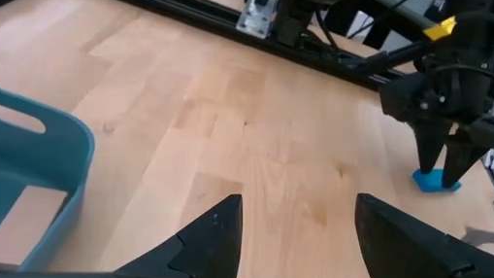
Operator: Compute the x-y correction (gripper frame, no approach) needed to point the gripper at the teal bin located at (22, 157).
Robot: It's 20 cm left and 3 cm down.
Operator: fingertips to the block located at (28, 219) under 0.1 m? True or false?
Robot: false
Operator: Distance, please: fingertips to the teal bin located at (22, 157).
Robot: My estimate: 24 cm.
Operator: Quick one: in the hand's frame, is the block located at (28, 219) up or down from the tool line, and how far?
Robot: Move 6 cm down.
